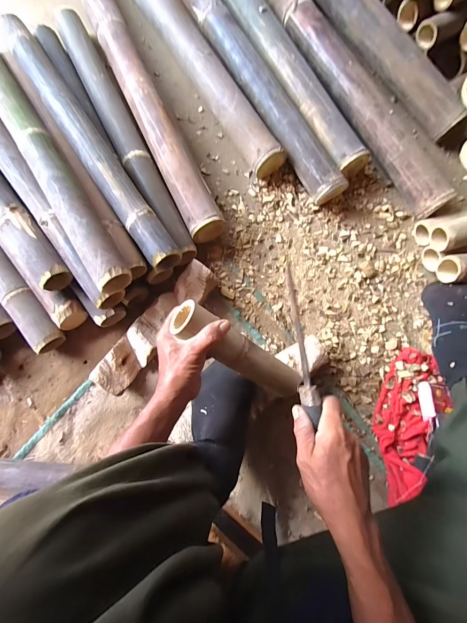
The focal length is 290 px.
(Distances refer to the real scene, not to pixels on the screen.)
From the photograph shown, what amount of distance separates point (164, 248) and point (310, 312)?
32.9 centimetres

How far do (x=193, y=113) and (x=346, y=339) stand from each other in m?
0.636

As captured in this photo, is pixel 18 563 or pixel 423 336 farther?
pixel 423 336

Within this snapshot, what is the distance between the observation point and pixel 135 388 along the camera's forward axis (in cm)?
59.0

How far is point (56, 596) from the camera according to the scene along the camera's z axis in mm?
118

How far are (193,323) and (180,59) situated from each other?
0.649m

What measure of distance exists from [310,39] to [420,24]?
0.224 metres

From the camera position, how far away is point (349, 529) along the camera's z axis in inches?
12.08

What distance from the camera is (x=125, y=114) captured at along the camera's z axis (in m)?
0.635

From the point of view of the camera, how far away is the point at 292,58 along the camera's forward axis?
0.631 meters

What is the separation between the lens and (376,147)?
62.5cm

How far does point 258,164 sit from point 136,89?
0.304 meters

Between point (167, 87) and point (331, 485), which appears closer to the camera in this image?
point (331, 485)

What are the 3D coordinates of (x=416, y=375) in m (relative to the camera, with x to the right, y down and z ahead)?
(0.364, 0.127, 0.577)

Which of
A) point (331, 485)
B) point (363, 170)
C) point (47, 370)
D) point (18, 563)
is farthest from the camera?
point (363, 170)

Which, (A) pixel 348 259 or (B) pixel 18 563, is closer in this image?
(B) pixel 18 563

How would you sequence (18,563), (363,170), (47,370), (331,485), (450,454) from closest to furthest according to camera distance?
(18,563) → (331,485) → (450,454) → (47,370) → (363,170)

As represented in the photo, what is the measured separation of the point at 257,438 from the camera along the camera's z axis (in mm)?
548

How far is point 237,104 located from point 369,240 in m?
0.406

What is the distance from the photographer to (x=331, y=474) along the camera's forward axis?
1.080 ft

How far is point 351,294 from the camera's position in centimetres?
62.2

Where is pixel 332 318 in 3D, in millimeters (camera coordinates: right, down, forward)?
(209, 15, 613)

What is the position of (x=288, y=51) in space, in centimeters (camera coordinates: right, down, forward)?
(12.2, -57.6, 63.6)
